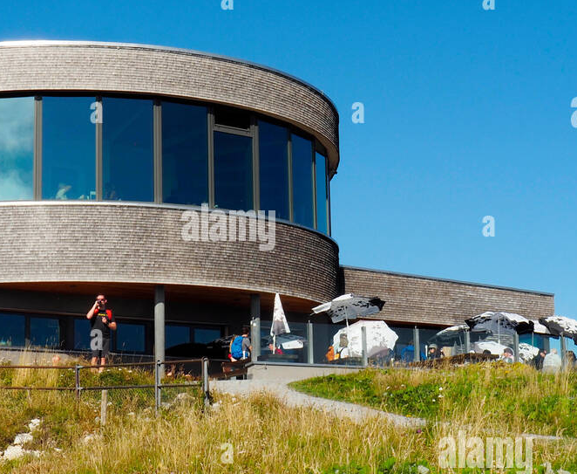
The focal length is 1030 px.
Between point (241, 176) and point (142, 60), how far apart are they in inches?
146

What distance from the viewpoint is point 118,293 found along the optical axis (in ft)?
81.8

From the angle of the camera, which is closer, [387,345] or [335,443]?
[335,443]

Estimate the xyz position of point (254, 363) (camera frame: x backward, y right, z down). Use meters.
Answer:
(-22.52, -0.74, 2.77)

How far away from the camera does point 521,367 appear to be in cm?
2213

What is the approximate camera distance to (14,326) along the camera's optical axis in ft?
78.3

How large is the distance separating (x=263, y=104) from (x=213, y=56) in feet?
5.97

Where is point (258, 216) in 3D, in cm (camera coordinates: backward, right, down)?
(-2536, -75, -51)

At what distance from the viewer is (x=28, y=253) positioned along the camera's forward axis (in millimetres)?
22944

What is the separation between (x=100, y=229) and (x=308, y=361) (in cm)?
560

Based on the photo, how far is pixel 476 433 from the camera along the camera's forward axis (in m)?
11.8

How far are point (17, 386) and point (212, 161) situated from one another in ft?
26.3

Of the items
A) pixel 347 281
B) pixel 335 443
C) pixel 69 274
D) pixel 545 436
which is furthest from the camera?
pixel 347 281

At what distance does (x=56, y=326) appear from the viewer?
24.4 meters

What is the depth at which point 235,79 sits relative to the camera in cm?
2560

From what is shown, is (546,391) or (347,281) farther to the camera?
(347,281)

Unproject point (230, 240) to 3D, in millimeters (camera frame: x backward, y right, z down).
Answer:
(-24766, -1402, 83)

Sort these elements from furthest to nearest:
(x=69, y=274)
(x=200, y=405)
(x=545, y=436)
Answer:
(x=69, y=274) → (x=200, y=405) → (x=545, y=436)

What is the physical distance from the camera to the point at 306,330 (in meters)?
23.3

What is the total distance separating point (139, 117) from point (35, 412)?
8.92 meters

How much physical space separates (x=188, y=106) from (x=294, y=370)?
275 inches

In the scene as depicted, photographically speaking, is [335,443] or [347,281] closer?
[335,443]

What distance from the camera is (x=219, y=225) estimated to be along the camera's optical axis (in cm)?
2461
